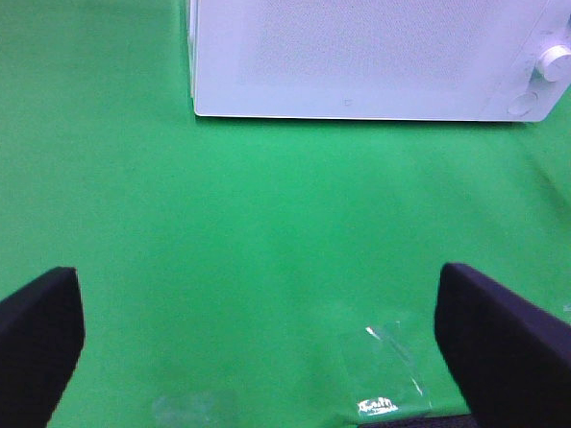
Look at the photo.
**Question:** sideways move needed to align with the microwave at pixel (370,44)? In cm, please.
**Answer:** 10.8 centimetres right

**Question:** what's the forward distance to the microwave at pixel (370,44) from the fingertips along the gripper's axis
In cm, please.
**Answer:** 36.2 centimetres

